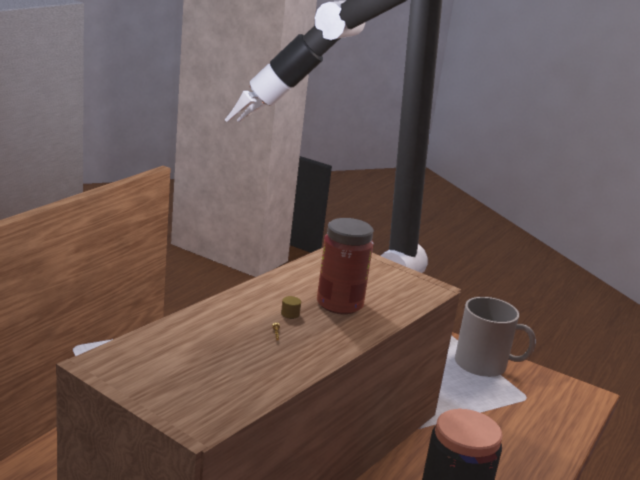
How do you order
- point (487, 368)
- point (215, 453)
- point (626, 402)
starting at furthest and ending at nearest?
point (626, 402), point (487, 368), point (215, 453)

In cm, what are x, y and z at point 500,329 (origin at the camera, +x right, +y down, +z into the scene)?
(29.2, 14.5, 139.3)

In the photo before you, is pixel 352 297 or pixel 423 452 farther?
pixel 423 452

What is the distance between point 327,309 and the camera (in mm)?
1122

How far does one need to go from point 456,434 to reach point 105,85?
3.429 m

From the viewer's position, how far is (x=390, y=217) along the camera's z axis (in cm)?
432.1

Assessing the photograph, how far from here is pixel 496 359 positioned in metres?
1.418

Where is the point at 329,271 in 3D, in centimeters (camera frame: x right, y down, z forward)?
(1.2, 4.0, 110.1)

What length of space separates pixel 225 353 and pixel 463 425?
1.001 ft

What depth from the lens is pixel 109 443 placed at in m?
0.920

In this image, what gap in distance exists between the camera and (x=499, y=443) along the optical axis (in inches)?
40.71

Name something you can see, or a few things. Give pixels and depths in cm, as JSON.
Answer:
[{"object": "mug", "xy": [489, 338], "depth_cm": 140.0}]

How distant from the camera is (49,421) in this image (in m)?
1.721

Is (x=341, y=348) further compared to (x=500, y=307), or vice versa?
(x=500, y=307)

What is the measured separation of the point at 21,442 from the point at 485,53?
3501 mm

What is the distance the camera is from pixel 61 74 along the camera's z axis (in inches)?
127.55

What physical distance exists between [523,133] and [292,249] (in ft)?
4.498

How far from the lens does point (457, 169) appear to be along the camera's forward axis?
4849 millimetres
